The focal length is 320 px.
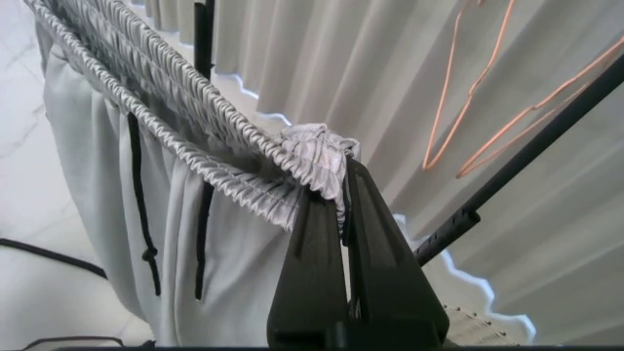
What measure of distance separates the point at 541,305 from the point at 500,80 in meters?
0.848

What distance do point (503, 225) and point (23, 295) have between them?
1.550 metres

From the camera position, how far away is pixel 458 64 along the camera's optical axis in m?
1.004

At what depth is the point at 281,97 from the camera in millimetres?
1615

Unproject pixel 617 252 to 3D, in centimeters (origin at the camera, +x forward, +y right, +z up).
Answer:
(91.5, 90.8, -22.3)

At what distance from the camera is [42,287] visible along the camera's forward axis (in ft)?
3.005

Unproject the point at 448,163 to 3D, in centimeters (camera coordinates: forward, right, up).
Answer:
(115.8, 51.1, 4.9)

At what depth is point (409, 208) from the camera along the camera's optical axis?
1.368m

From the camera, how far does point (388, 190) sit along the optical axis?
4.576 ft

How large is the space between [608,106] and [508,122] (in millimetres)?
231

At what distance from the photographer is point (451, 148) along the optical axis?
1.119 meters

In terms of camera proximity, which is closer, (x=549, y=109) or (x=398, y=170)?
(x=549, y=109)

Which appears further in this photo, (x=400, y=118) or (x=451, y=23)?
(x=400, y=118)

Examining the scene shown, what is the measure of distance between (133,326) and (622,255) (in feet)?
4.810

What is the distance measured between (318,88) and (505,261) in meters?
1.051

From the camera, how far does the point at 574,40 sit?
0.805 meters

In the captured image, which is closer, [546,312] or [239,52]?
[546,312]

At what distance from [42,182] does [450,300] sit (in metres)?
1.616

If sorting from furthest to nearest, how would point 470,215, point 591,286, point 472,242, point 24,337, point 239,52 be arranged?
1. point 239,52
2. point 472,242
3. point 591,286
4. point 24,337
5. point 470,215

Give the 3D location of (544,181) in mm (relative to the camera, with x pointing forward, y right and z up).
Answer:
(990, 746, -17)

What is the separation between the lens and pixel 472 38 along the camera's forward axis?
945 mm

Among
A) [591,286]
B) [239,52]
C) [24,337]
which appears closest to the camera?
[24,337]

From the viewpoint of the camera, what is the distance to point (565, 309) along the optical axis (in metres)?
1.101
